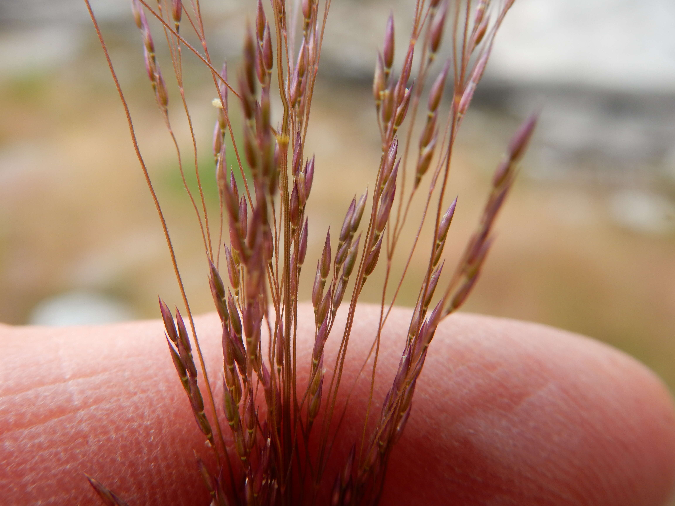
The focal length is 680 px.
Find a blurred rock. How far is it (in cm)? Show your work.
Position in the image: (80, 309)
Edges: (32, 312), (130, 309)
Span in the image = sqrt((130 - 32)**2 + (312 - 309)**2) = 98 px
Actual span ~ 8.0 cm
Distance from the camera = focal length * actual span / span in the image = 680 * 8.0 / 98 = 55.5 cm
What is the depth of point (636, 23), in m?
0.724
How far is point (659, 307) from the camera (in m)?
0.573
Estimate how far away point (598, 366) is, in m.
0.297
